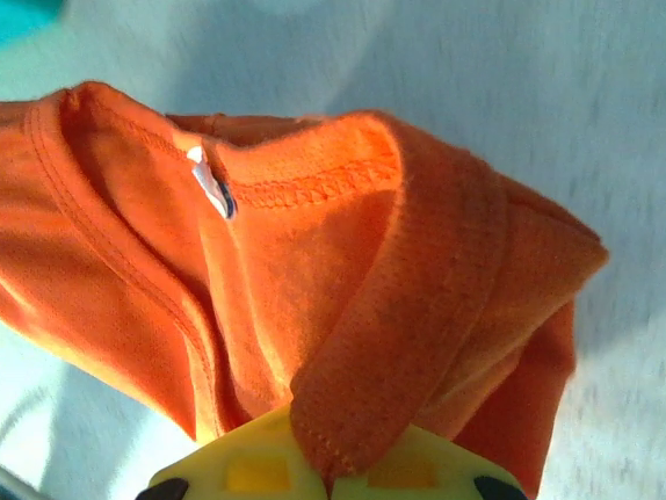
* **farther target (the surface at (521, 66), the surface at (138, 379)):** the surface at (521, 66)
* **camera-to-surface at (165, 157) distance:** 15.3 cm
* **sensor-to-surface at (398, 340) distance:** 6.9 cm
* **farther item, the surface at (178, 251) vs the surface at (541, 96):** the surface at (541, 96)
* **the surface at (520, 1) range from camera:** 23.0 cm
